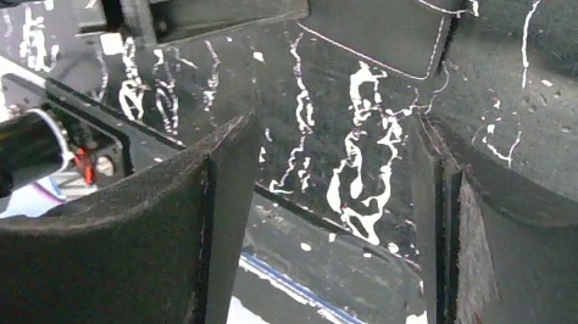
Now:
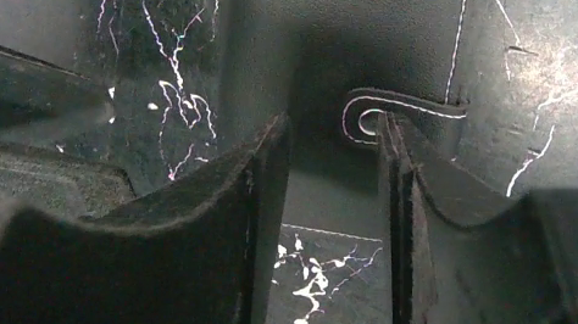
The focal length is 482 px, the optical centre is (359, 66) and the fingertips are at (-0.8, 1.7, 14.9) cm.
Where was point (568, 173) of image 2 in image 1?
[571, 9]
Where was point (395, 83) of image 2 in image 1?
out of view
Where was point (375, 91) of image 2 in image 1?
out of view
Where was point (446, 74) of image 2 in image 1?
out of view
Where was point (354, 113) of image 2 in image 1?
out of view
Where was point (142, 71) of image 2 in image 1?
out of view
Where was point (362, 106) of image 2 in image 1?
out of view
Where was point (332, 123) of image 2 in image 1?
out of view
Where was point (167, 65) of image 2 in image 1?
out of view
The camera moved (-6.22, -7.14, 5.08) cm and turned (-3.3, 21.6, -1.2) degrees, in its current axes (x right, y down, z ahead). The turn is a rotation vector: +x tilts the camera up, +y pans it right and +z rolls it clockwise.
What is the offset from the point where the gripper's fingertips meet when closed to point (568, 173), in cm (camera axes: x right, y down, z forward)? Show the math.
In image 1: (571, 9)
Lens distortion: small
Corrected for the turn = (571, 9) rotated by (3.3, -21.6, 1.2) degrees = (379, -11)
Parallax in x = 379 - 568 = -189 px
Pixels from centre = 379 - 359 = 20 px
Depth = (focal length * move right - pixels from centre * move ahead) / parallax = (482 * (-6.22) - 20 * 5.08) / (-189) = (-2998.04 - 101.6) / (-189) = -3099.64 / (-189) = 16.4 cm
Right of the camera = (x - centre x) * depth / focal length = (568 - 359) * 16.4 / 482 = 7.1 cm
Down from the camera = (y - centre y) * depth / focal length = (173 - 66) * 16.4 / 482 = 3.6 cm
From the fingertips = (right, down, depth) - fingertips = (7.1, 3.6, 16.4) - (-0.8, 1.7, 14.9) = (7.9, 1.9, 1.5) cm
Between the fingers? no
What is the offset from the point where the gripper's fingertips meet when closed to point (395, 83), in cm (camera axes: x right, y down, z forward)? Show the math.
In image 1: out of view, so can't triangulate
Depth: about 15.3 cm
Right of the camera = (x - centre x) * depth / focal length = (395 - 359) * 15.3 / 482 = 1.1 cm
Down from the camera = (y - centre y) * depth / focal length = (83 - 66) * 15.3 / 482 = 0.5 cm
From the fingertips = (right, down, depth) - fingertips = (1.1, 0.5, 15.3) - (-0.8, 1.7, 14.9) = (1.9, -1.2, 0.4) cm
Between the fingers? maybe
